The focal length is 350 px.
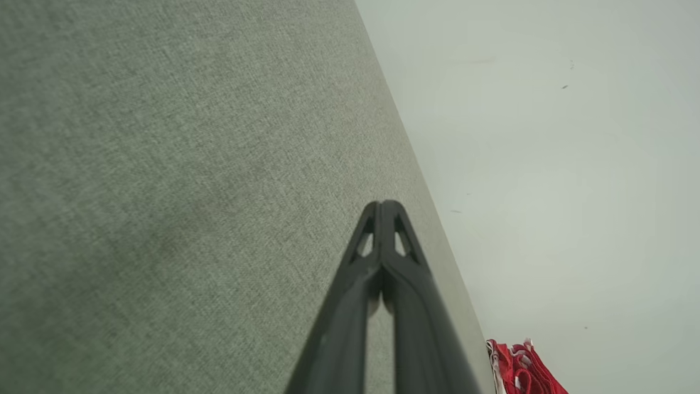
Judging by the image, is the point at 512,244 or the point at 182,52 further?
the point at 512,244

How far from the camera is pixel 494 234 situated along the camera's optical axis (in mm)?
664

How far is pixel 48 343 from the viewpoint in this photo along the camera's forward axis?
0.091m

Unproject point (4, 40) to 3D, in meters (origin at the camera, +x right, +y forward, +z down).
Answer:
(-0.093, 0.093, -0.042)

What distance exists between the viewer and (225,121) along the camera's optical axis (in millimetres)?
151

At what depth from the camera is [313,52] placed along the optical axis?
23.4 centimetres

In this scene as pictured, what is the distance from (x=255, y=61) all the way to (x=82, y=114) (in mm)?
89

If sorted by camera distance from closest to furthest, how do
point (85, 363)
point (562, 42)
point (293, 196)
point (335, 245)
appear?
1. point (85, 363)
2. point (293, 196)
3. point (335, 245)
4. point (562, 42)

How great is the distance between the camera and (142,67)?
125mm

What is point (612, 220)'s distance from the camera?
23.13 inches

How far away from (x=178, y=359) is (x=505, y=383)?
56.4cm

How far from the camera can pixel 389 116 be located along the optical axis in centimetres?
36.3

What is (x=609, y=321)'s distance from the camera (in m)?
0.680

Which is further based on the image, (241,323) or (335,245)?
(335,245)

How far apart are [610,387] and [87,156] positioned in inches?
41.71

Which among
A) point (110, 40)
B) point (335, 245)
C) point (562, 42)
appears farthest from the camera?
point (562, 42)

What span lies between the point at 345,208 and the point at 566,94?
1.604 ft

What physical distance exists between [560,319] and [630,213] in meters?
0.281

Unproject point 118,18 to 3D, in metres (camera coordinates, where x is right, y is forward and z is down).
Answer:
(-0.080, 0.121, -0.062)

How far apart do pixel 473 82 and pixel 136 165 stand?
0.534m

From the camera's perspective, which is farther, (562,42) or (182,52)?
(562,42)

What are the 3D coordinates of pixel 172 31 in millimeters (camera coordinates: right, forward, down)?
(-70, 138, -65)

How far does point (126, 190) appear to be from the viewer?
11.3 cm
